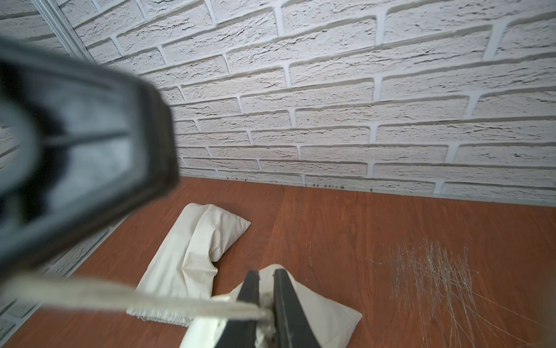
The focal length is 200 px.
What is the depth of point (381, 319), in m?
0.31
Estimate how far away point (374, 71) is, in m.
0.37
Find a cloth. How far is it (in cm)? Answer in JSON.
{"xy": [180, 273], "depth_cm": 39.5}
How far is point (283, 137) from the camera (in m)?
0.53
